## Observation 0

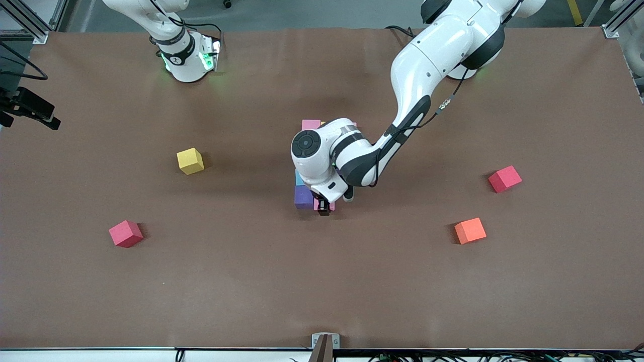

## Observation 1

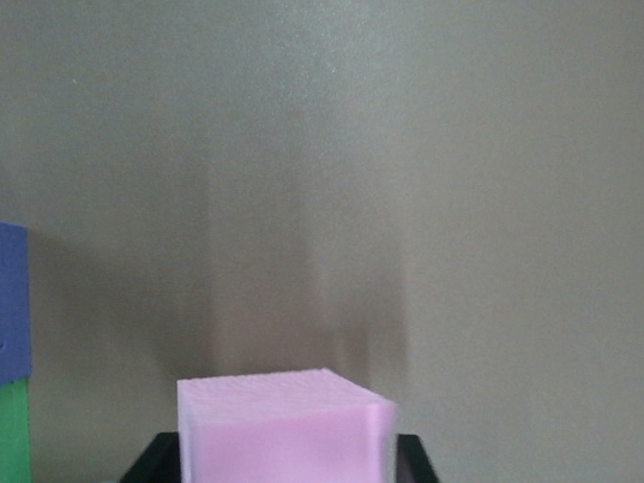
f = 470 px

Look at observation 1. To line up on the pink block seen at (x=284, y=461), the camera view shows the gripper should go up.
